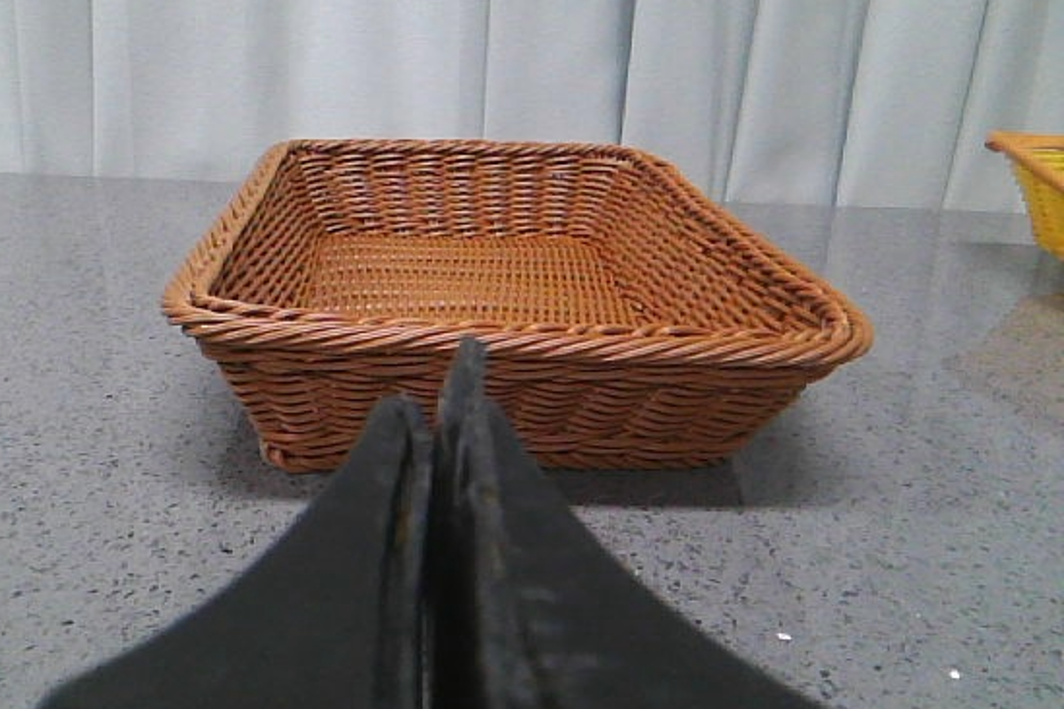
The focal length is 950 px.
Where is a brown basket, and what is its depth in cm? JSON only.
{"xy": [522, 338], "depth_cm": 30.0}
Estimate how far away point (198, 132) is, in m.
0.78
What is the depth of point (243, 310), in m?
0.31
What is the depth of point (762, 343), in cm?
30.8
